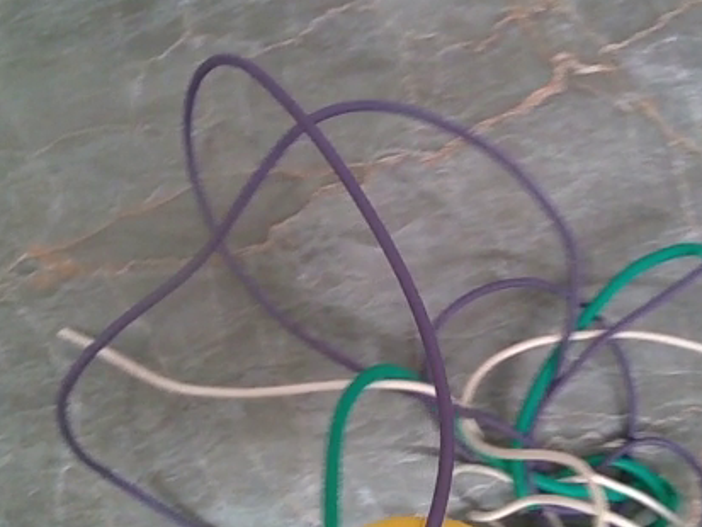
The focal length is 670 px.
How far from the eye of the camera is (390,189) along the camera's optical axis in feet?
0.50

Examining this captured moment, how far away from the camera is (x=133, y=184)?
14.8 cm

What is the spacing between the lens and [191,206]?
0.490 feet

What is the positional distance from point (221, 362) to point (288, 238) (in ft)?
0.10

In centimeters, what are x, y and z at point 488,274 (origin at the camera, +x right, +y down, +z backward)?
(3.3, 0.3, -15.6)

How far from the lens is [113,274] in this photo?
0.15 m

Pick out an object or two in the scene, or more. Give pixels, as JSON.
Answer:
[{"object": "purple cable", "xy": [384, 235]}]

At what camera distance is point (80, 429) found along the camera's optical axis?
0.15 meters

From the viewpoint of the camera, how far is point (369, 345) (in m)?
0.15

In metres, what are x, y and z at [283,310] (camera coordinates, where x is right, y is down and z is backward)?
(-0.015, 0.011, -0.151)

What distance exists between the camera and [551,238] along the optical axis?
0.16 metres

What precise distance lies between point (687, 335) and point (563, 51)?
7.7 centimetres

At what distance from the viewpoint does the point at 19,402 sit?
0.15 m

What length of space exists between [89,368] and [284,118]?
6.9cm

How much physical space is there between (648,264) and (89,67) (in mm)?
133
